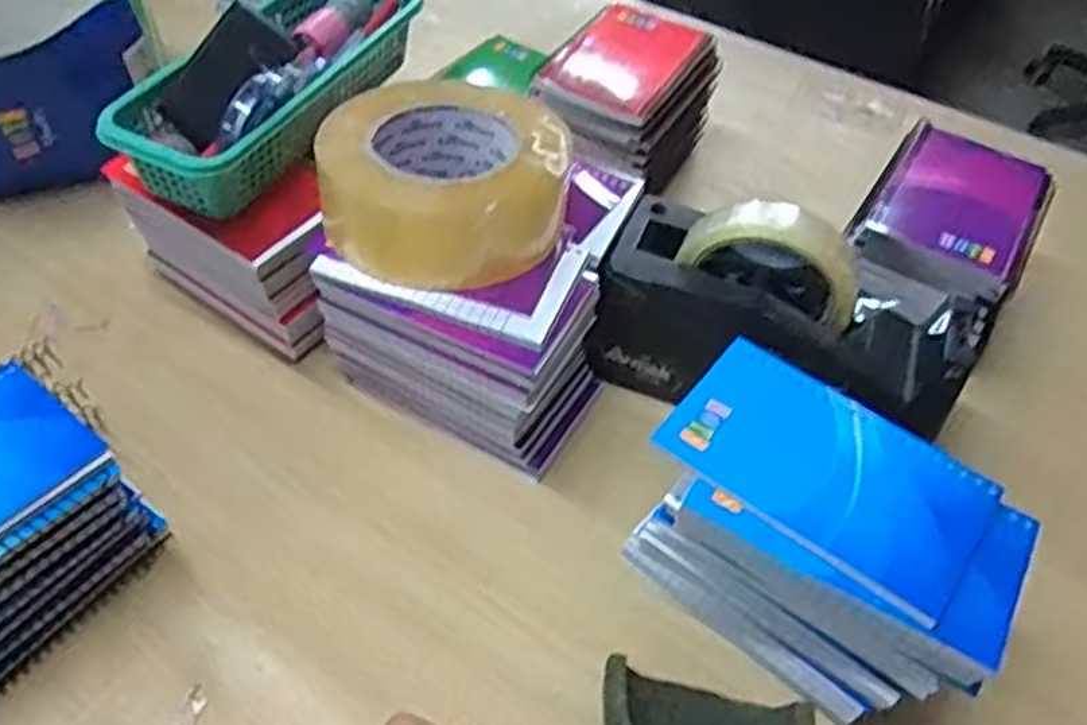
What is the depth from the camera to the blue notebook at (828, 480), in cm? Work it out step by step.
Edge pixels: (691, 389), (966, 566)
Actual size parallel to the image plane ~ 14.1 cm
Apparent size = sqrt((966 - 691)**2 + (566 - 389)**2) = 327 px
Focal length ~ 890 px
Depth = focal length * actual size / apparent size = 890 * 14.1 / 327 = 38.4 cm
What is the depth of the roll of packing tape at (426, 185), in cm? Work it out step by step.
Edge pixels: (316, 180), (568, 180)
Actual size parallel to the image plane ~ 13.6 cm
Apparent size = 568 - 316 = 252 px
Depth = focal length * actual size / apparent size = 890 * 13.6 / 252 = 48.0 cm
